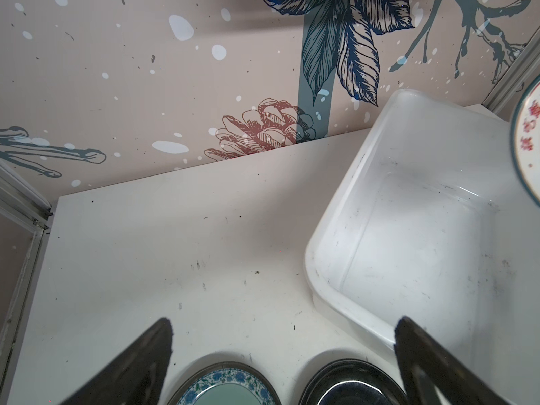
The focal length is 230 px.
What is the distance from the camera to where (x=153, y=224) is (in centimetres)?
42.8

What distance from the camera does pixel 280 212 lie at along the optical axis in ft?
1.446

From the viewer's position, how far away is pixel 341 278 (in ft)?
1.191

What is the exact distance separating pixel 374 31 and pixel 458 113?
218 millimetres

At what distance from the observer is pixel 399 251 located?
38.8 centimetres

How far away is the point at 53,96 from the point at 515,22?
0.955 m

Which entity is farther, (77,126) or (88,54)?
(77,126)

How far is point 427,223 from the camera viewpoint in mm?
420

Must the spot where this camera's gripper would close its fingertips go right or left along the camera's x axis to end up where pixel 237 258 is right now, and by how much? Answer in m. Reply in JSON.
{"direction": "left", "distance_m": 0.058}

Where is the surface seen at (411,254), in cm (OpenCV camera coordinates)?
(24.8, 8.5, 38.6)

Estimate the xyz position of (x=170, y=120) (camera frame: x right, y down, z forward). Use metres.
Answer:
(-0.186, -0.145, 0.437)

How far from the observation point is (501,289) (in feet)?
1.138

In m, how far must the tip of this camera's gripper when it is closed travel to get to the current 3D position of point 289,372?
0.262

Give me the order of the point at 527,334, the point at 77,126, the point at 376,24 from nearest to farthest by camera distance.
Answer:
the point at 527,334 < the point at 77,126 < the point at 376,24

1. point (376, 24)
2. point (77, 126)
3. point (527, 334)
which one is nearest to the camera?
point (527, 334)

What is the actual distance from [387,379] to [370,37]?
1.776 ft

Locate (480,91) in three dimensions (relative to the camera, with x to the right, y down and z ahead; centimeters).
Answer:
(63.0, -31.0, 63.7)

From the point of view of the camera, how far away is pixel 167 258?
0.392m

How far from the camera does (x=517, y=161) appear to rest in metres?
0.197

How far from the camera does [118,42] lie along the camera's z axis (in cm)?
33.4

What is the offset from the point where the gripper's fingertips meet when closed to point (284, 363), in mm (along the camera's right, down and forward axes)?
(15, 153, 213)

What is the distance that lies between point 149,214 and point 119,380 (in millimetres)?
414

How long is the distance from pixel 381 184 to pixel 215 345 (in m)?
0.414

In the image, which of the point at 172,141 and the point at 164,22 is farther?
the point at 172,141

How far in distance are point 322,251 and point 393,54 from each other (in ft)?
1.567

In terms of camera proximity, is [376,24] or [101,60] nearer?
[101,60]

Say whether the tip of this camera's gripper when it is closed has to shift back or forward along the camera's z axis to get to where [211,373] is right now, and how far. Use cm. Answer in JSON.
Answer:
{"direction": "forward", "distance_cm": 19.8}
